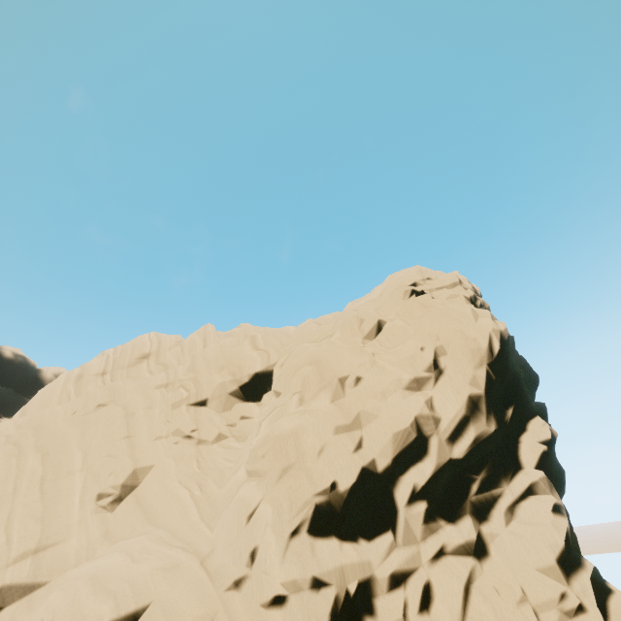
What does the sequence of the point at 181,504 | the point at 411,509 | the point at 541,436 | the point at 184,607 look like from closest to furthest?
the point at 184,607, the point at 411,509, the point at 541,436, the point at 181,504

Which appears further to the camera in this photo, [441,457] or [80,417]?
[80,417]

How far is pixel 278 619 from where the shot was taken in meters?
8.29

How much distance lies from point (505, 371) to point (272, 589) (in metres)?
11.4

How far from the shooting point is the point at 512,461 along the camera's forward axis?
37.4ft

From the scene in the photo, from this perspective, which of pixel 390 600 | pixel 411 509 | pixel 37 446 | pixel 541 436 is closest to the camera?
pixel 390 600

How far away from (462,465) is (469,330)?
5357 mm

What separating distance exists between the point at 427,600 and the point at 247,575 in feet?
17.4

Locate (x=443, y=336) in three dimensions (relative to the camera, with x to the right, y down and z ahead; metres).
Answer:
(5.94, 1.14, 13.82)

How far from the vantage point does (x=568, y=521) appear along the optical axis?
1032cm

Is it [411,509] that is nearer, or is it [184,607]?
[184,607]

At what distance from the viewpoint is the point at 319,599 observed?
8.35m

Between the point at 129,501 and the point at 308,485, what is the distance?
909 centimetres

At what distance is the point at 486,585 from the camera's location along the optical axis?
30.1ft

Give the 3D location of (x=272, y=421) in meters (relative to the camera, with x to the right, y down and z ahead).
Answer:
(-1.60, 4.64, 12.97)

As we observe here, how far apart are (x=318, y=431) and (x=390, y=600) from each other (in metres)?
4.96

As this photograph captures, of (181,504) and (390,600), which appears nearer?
(390,600)

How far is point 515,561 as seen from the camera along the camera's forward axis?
9641 millimetres

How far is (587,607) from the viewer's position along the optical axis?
898cm

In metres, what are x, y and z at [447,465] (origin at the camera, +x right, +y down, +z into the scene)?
(4.77, 5.38, 10.80)

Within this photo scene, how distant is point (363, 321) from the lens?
15.9 metres

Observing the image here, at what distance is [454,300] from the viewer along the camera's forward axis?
53.2ft

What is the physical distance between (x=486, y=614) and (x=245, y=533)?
23.7ft
